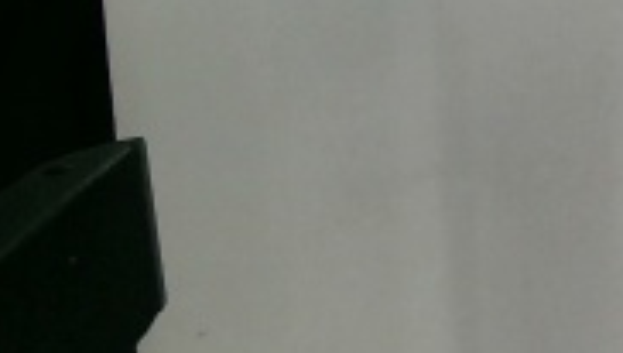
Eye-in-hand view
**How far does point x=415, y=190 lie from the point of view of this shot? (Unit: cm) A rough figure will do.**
19cm

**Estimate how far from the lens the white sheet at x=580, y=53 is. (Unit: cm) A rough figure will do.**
18cm

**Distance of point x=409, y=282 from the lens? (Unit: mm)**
197mm

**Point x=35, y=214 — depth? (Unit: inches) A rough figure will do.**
3in

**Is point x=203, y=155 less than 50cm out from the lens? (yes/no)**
yes

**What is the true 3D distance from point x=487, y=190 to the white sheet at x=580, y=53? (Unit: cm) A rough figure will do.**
4cm

